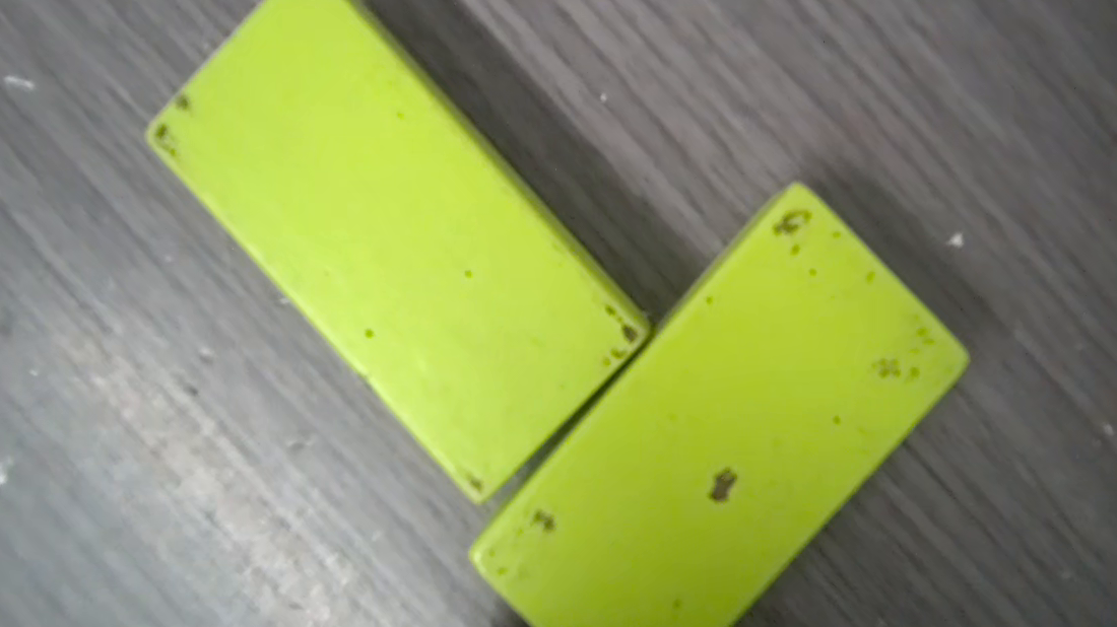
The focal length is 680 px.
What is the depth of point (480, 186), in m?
0.082
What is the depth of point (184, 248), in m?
0.096
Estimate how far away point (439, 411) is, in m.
0.083
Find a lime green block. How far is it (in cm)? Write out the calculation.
Pixel: (317, 142)
Edges: (225, 41), (568, 418)
Span in pixels = sqrt((568 - 225)^2 + (418 - 41)^2) = 510 px
Real span ≈ 5.9 cm
Distance = focal length * real span / span in pixels = 680 * 5.9 / 510 = 7.9 cm
